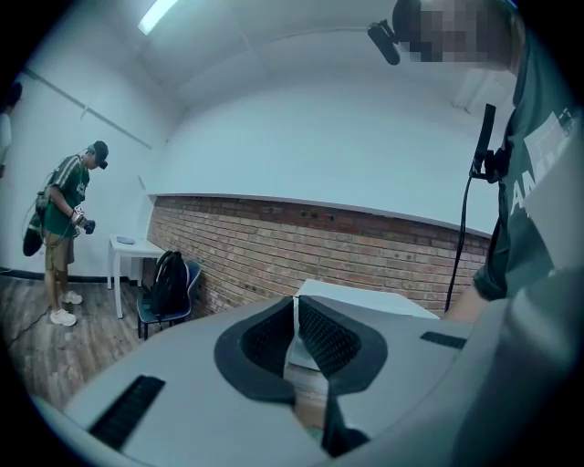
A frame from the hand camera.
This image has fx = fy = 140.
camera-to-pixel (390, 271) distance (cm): 73.6
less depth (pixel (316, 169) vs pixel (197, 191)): pixel (316, 169)
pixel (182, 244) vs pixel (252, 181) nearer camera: pixel (252, 181)
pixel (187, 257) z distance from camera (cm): 116.3
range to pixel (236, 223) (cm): 106.9
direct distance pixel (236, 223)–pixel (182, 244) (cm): 73.5
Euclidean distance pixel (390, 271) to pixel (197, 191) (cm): 162.7
